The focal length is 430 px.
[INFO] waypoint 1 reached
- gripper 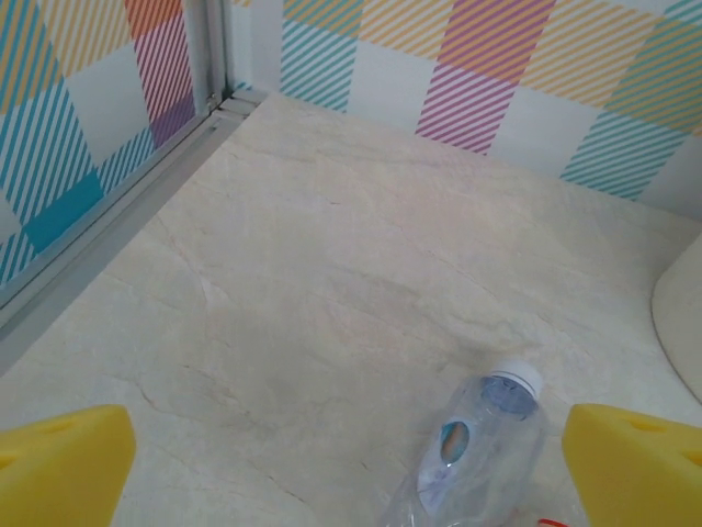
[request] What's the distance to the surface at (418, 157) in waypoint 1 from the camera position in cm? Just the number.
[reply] 46.5
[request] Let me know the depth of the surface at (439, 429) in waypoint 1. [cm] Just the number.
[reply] 27.3
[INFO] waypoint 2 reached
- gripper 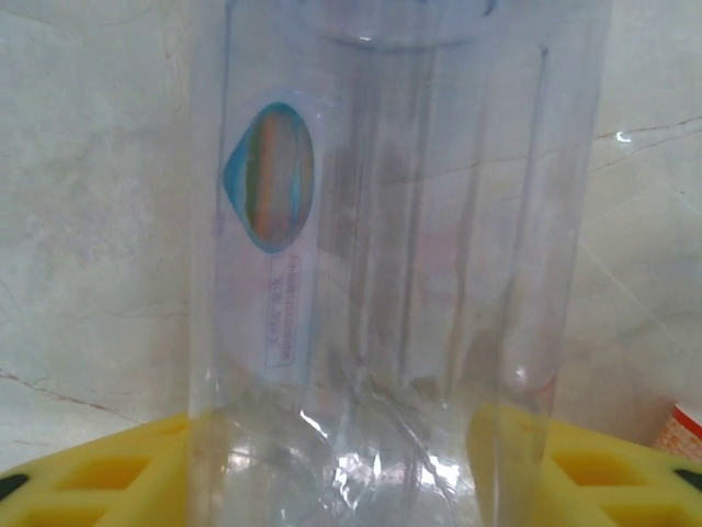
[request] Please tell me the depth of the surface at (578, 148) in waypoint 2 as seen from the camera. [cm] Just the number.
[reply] 9.4
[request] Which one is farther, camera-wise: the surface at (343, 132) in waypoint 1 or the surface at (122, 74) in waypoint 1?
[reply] surface at (343, 132) in waypoint 1
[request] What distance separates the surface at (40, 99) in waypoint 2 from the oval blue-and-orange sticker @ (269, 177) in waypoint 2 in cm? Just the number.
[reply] 5.1
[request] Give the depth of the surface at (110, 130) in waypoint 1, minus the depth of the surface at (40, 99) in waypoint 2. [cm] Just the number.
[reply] 31.7
